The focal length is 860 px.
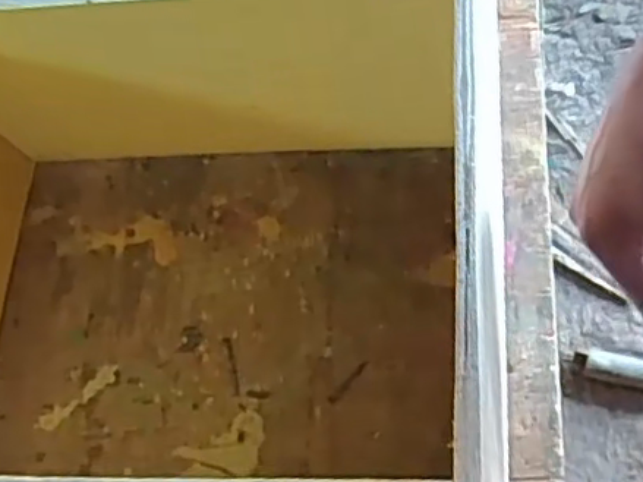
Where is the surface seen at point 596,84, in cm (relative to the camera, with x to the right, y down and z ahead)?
(52.4, -29.9, 157.8)

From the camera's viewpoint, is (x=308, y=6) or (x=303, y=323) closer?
(x=308, y=6)

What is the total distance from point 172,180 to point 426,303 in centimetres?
24.2

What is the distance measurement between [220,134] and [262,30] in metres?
0.158

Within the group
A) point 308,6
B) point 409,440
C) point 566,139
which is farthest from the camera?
point 566,139

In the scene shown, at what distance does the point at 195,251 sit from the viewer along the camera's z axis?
2.296 ft

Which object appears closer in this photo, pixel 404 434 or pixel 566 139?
pixel 404 434

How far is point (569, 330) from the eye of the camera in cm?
141.8

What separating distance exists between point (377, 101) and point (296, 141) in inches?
3.63

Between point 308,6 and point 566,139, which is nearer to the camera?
point 308,6

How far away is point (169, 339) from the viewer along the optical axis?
0.677 metres

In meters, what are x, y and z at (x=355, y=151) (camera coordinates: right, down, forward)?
(0.028, -0.072, 0.689)

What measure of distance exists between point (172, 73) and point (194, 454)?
0.271m

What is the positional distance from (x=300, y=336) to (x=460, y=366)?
25.9 centimetres

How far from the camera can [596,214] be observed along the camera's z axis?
471 mm

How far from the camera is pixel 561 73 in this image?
62.86 inches

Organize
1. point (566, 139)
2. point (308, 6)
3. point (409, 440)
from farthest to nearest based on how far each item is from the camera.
1. point (566, 139)
2. point (409, 440)
3. point (308, 6)

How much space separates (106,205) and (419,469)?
0.338m

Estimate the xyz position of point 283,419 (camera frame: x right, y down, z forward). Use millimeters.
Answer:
(-26, 127, 627)

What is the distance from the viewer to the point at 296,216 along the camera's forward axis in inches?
26.96

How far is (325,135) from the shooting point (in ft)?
2.209

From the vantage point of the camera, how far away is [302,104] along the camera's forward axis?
0.633 metres

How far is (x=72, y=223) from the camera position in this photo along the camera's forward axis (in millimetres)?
736
